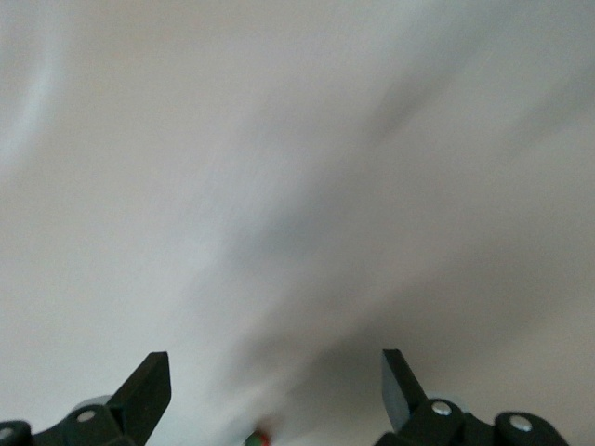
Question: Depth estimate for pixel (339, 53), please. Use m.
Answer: 0.176 m

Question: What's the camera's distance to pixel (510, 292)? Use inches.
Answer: 7.5 in

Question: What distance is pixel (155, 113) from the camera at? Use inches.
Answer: 8.3 in

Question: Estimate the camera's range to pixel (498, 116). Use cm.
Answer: 16.8 cm

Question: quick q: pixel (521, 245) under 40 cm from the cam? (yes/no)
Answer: yes

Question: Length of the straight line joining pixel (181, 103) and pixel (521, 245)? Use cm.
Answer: 19.8 cm

